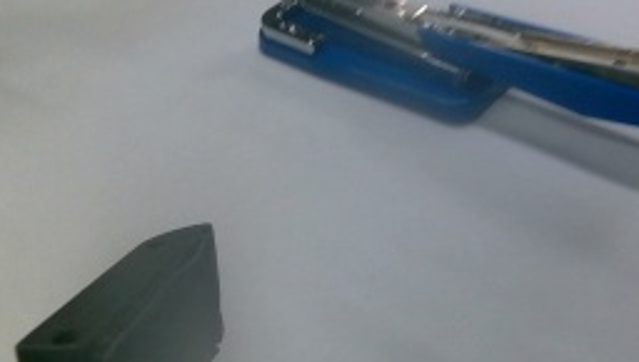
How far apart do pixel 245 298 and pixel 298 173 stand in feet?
0.195

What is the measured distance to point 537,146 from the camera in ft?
0.676

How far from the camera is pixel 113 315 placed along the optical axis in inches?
2.71

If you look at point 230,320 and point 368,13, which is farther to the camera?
point 368,13

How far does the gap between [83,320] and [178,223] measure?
5.90 inches

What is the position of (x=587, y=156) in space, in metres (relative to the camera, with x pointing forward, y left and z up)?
(0.197, -0.103, 0.010)

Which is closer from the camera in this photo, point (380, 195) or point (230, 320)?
point (230, 320)

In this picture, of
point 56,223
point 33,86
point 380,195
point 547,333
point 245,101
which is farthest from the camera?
point 33,86

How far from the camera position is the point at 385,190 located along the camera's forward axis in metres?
0.206

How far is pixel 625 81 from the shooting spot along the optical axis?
0.563 ft

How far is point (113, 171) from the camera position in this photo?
248 millimetres

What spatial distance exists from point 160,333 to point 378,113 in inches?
7.02

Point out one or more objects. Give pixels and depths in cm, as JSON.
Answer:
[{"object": "stapler", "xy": [473, 51], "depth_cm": 21.1}]

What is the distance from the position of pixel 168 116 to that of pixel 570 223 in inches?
7.40

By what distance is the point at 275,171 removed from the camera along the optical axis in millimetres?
227

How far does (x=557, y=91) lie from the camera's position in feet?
0.622

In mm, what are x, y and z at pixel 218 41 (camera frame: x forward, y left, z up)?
(313, 54, 76)

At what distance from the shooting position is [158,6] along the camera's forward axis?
35.9 cm
